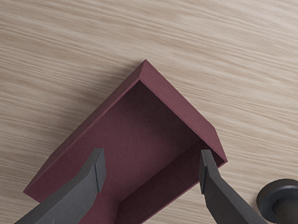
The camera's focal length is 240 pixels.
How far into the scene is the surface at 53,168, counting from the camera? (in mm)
388 millimeters
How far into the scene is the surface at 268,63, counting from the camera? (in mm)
323 millimeters
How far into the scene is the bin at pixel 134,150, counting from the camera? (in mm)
392 millimeters
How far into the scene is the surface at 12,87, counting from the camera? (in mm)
363 millimeters
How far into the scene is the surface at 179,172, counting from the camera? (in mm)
355 millimeters
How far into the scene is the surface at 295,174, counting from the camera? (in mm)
397 millimeters
